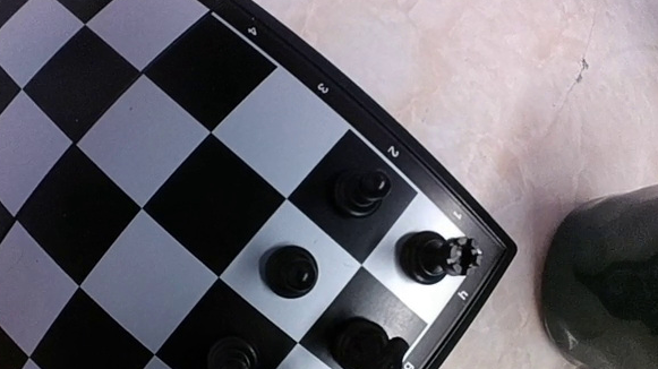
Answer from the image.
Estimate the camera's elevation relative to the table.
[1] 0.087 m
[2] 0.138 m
[2] 0.138 m

